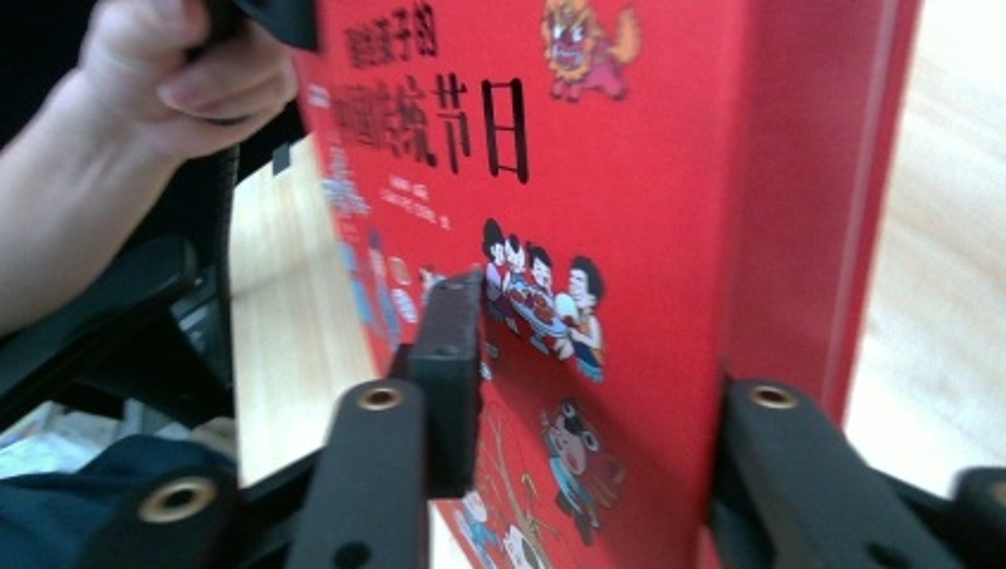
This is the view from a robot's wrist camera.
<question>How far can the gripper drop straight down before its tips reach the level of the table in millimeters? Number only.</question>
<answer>162</answer>
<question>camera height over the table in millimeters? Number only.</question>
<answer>254</answer>
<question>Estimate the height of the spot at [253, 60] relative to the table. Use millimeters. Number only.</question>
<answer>182</answer>
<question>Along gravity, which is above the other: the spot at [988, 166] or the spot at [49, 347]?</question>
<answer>spot at [49, 347]</answer>
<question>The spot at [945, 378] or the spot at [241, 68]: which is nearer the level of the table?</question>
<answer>spot at [945, 378]</answer>
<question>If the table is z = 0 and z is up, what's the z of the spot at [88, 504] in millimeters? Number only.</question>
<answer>21</answer>
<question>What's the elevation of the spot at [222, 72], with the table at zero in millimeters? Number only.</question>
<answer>185</answer>
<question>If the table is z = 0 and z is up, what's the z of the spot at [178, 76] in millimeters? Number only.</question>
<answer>191</answer>
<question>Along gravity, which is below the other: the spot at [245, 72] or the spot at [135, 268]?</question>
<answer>spot at [135, 268]</answer>
